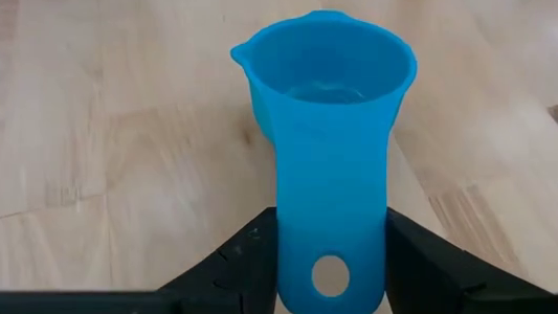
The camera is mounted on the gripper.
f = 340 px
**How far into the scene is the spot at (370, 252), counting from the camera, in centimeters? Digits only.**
8.6

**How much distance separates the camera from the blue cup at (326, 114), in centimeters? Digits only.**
10.5

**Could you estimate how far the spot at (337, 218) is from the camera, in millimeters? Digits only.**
89

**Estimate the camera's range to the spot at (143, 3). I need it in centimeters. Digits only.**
22.8

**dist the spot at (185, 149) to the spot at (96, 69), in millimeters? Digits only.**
77

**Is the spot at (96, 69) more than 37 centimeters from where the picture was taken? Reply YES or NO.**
NO

